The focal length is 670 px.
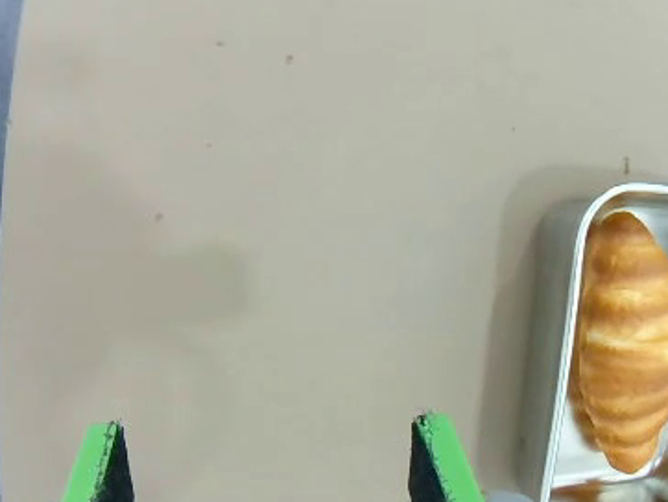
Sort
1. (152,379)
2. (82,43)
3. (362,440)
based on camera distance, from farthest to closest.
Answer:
1. (362,440)
2. (152,379)
3. (82,43)

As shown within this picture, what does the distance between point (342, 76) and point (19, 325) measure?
0.653ft

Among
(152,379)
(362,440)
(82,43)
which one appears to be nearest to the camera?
(82,43)

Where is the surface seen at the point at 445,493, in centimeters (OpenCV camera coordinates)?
(2.0, 4.3, 11.3)

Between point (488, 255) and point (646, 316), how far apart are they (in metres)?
0.088

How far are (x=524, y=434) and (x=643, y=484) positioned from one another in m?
0.094

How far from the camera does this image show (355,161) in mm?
322

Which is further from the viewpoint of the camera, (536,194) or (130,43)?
(536,194)

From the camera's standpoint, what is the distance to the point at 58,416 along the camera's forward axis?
1.016ft

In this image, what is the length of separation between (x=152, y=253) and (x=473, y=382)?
0.178 m

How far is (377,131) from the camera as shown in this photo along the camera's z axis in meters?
0.322

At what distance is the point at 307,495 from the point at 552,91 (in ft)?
0.819

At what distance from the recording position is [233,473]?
1.078 ft

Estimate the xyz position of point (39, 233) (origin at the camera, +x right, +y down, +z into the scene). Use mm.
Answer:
(-140, -9, 299)

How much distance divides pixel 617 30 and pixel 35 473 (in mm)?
395

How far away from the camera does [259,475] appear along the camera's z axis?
0.331 metres

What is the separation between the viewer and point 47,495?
31.3cm

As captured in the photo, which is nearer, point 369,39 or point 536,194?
point 369,39

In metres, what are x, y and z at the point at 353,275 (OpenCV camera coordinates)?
(0.010, 0.012, 0.328)

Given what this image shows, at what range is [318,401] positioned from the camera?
1.090 feet

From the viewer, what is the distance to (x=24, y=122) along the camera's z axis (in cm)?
29.2

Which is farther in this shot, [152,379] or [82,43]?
[152,379]

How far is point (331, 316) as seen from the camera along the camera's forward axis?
328 millimetres
